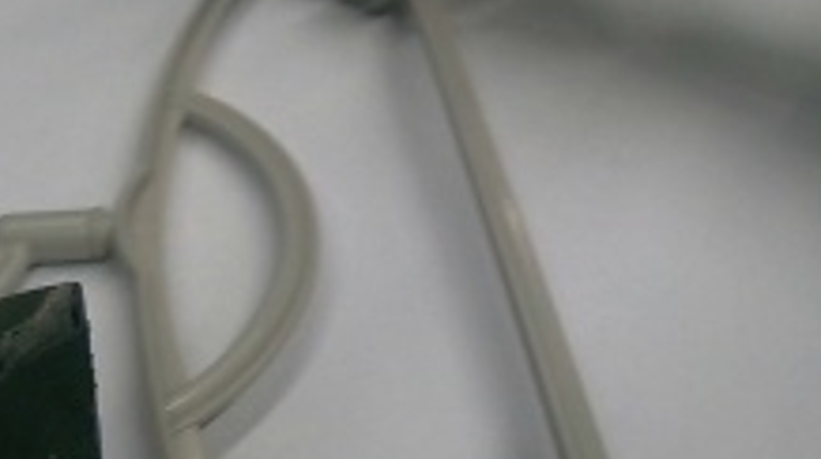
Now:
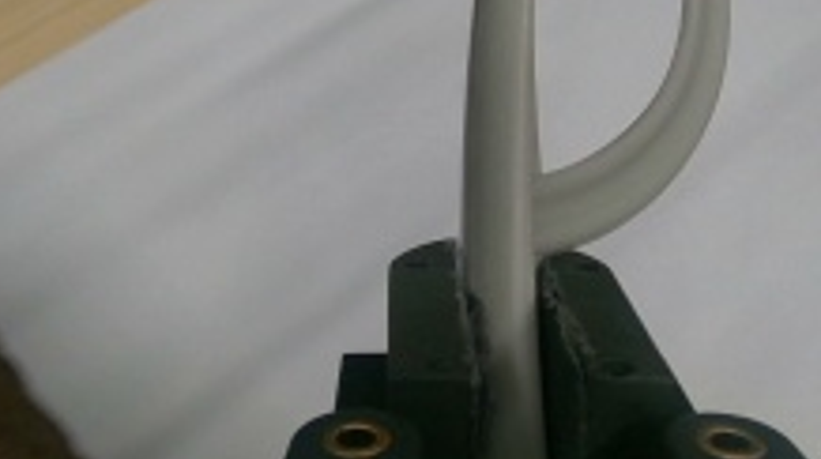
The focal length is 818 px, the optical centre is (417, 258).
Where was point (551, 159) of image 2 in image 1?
[106, 98]
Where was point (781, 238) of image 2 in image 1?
[415, 176]
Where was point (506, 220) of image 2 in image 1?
moved
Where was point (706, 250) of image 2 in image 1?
[313, 191]
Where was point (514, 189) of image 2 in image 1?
moved
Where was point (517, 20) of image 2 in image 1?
moved
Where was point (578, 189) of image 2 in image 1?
moved
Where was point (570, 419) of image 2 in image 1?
on the gripper
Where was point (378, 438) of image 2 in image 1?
on the gripper
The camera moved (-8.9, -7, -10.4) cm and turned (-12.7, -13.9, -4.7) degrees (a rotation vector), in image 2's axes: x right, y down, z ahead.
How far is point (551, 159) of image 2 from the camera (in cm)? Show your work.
Match in image 1: (106, 98)
Lens distortion: small
Without the rotation = (106, 98) rotated by (12.7, 13.9, 4.7) degrees = (326, -105)
Parallax in y = -105 − 159 = -264 px
Pixels from centre = -105 − 258 = -363 px
Depth = (focal length × move down − pixels from centre × move ahead) ÷ parallax = (818 × (-7) − (-363) × (-10.4)) ÷ (-264) = (-5726 − 3775.2) ÷ (-264) = -9501.2 ÷ (-264) = 36.0 cm
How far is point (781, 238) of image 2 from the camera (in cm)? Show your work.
Match in image 1: (415, 176)
Lens distortion: small
Without the rotation = (415, 176) rotated by (12.7, 13.9, 4.7) degrees = (638, -12)
Parallax in y = -12 − 238 = -250 px
Pixels from centre = -12 − 258 = -270 px
Depth = (focal length × move down − pixels from centre × move ahead) ÷ parallax = (818 × (-7) − (-270) × (-10.4)) ÷ (-250) = (-5726 − 2808) ÷ (-250) = -8534 ÷ (-250) = 34.1 cm
